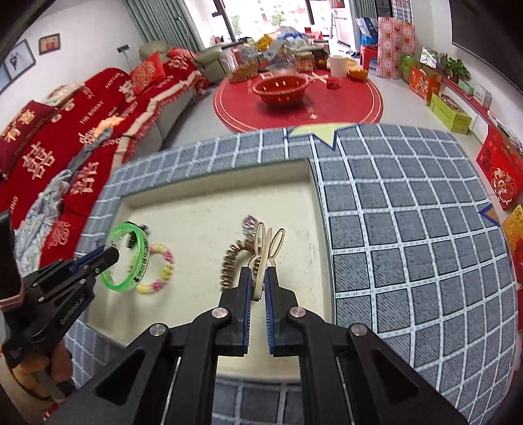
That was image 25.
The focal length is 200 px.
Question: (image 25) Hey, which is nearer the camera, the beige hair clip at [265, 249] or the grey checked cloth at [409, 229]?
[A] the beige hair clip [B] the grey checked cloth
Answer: [A]

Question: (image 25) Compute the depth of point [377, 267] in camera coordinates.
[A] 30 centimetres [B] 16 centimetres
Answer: [B]

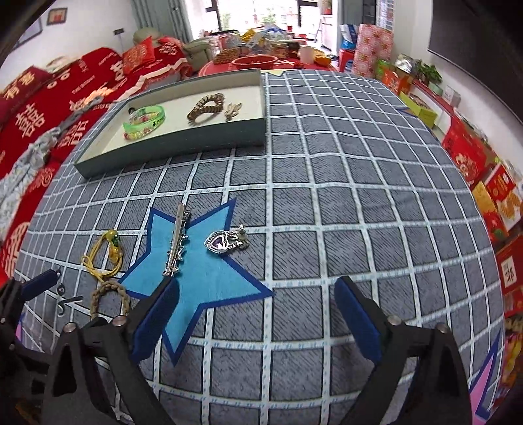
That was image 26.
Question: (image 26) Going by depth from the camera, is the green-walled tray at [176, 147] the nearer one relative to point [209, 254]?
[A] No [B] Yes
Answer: [A]

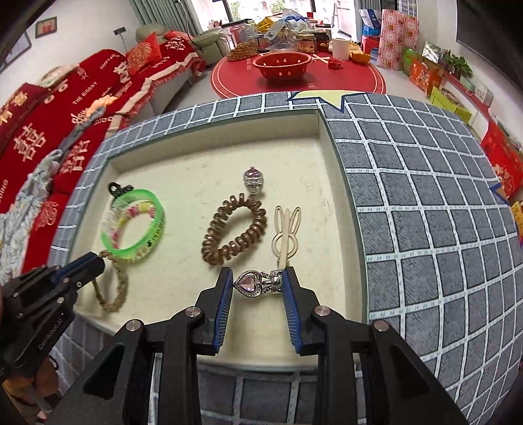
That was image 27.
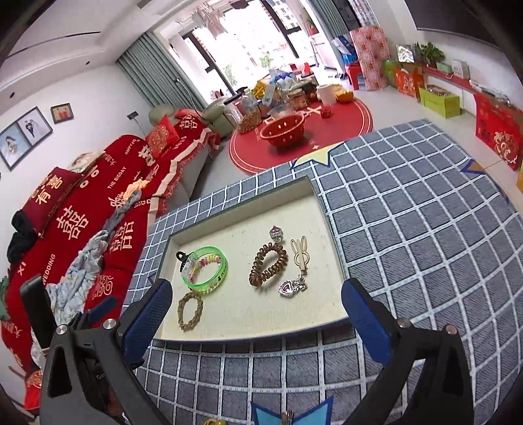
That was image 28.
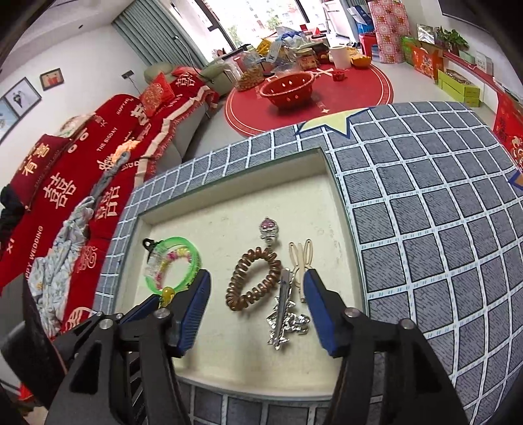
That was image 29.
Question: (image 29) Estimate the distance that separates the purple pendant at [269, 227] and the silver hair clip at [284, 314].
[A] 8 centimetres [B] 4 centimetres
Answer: [A]

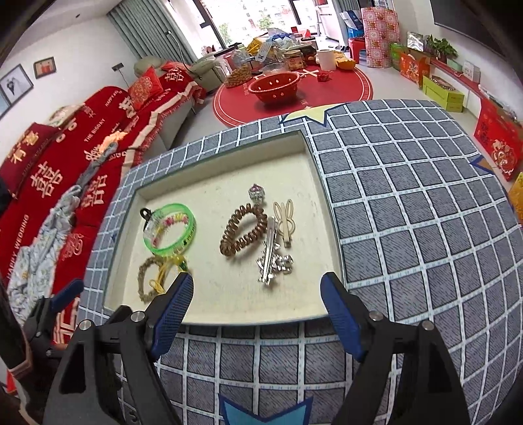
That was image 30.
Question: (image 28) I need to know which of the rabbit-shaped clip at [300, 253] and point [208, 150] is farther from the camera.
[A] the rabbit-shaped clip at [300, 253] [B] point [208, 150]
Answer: [B]

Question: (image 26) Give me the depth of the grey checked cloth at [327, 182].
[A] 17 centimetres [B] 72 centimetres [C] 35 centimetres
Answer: [A]

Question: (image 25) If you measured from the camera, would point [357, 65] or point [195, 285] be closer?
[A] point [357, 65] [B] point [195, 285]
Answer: [B]

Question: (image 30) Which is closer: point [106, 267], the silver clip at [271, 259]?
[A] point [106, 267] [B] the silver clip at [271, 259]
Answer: [B]

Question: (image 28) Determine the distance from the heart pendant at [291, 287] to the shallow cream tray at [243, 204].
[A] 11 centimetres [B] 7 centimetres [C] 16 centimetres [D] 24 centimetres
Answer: [C]

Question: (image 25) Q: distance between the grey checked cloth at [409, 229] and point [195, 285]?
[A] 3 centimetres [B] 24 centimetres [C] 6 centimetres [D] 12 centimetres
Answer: [B]

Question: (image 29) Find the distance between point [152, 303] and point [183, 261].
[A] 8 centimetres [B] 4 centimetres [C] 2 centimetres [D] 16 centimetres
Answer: [A]

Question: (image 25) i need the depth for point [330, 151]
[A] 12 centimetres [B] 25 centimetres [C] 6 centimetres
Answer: [B]

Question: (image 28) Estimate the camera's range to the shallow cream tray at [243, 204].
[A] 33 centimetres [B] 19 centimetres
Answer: [A]

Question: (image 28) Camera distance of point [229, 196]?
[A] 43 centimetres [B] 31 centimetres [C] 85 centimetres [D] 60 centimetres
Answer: [A]

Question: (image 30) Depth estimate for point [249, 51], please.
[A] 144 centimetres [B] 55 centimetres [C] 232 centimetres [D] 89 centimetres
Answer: [D]

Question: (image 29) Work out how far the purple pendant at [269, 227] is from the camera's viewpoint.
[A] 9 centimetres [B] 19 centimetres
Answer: [B]

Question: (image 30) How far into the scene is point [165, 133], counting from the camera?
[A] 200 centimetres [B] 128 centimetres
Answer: [B]

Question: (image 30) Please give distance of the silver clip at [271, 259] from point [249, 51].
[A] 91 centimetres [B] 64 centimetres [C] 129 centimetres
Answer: [C]

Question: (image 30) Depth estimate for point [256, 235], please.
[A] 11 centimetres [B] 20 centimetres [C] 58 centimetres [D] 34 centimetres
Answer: [B]

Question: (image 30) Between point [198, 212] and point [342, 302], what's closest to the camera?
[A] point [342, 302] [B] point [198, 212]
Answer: [A]

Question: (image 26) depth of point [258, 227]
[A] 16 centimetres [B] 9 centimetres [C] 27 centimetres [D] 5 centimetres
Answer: [A]

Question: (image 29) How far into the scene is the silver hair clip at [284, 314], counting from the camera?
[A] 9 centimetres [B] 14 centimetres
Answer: [B]

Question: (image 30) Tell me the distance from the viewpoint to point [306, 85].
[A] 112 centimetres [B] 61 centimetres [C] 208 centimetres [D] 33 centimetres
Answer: [B]

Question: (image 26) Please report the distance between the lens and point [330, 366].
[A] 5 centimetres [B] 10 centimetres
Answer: [B]

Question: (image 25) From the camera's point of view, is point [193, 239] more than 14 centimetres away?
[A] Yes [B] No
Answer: [A]

